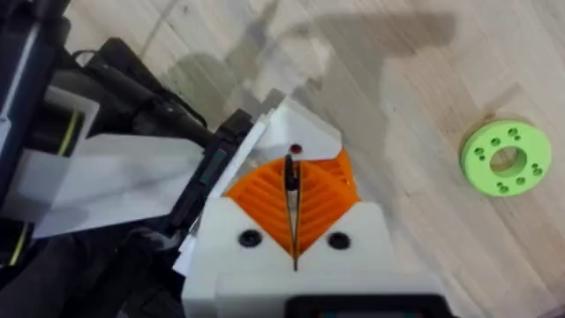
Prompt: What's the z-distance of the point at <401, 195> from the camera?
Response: 41.5 centimeters.

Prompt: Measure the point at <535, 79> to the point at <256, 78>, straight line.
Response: Approximately 31.0 centimeters.

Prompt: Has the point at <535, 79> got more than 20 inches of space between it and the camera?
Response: no

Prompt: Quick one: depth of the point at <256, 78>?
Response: About 39.1 centimeters.

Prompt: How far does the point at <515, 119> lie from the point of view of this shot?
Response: Approximately 36.7 centimeters.

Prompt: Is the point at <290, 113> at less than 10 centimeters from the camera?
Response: no

